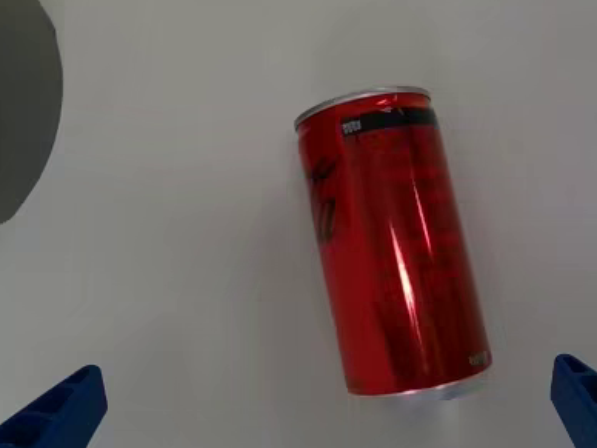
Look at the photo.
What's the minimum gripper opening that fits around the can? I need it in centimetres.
5.0 cm
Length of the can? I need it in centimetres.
10.0 cm
